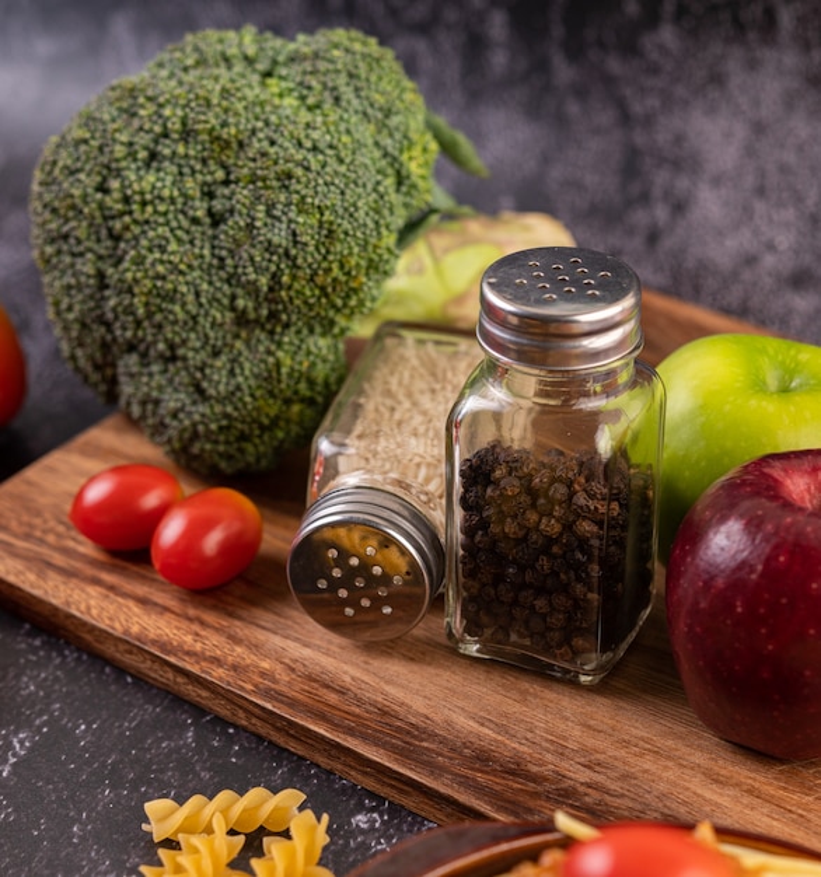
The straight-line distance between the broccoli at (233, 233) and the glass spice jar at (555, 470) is 126 millimetres.
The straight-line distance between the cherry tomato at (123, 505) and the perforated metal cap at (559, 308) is 146 millimetres.
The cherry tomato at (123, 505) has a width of 23 millimetres.
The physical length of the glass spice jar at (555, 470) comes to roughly 101 millimetres.
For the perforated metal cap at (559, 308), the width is 36 millimetres.
